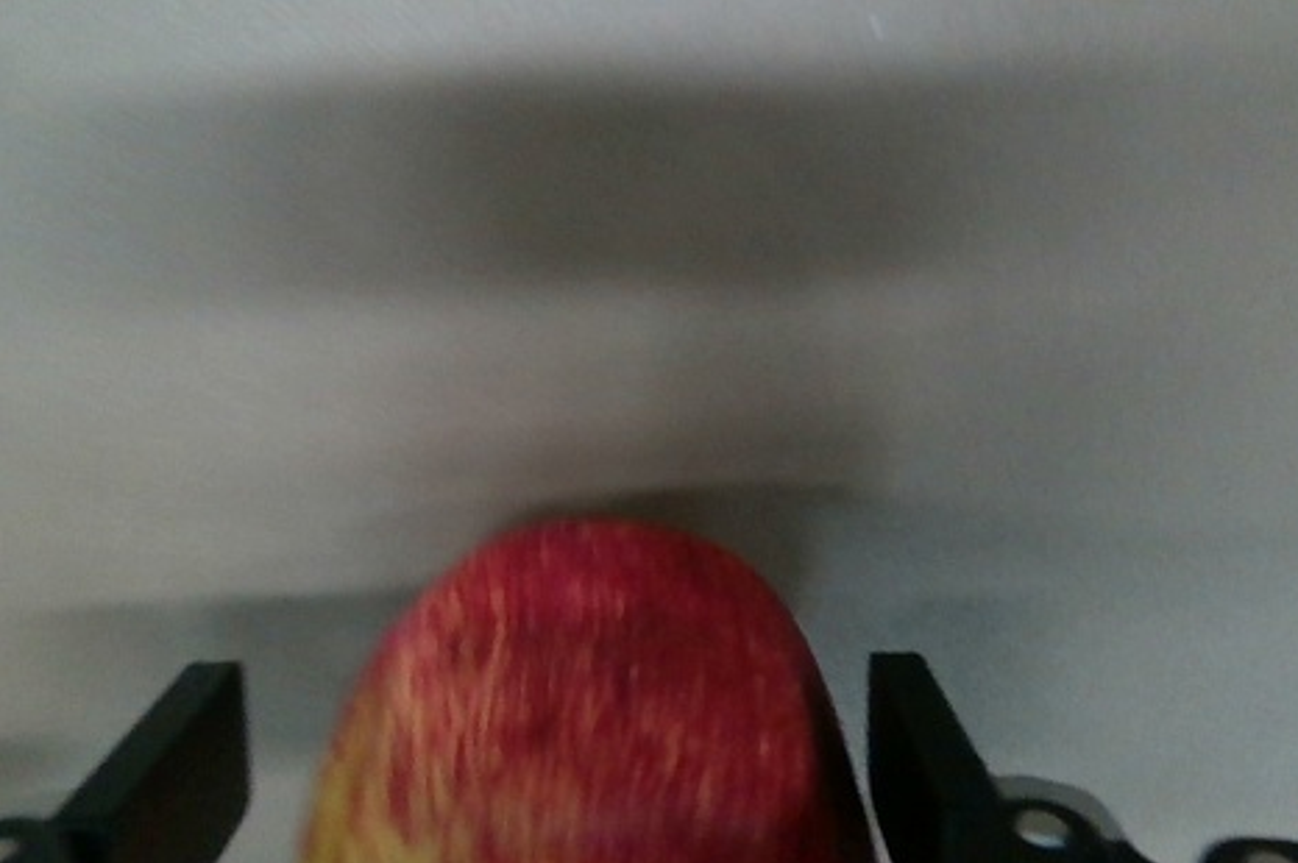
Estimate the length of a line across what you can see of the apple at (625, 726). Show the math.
Actual size ≈ 5.8 cm
Edge pixels: (338, 726), (837, 726)
Apparent size = 837 - 338 = 499 px
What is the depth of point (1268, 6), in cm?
13.4
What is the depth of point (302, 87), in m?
0.14
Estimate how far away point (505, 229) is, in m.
0.14
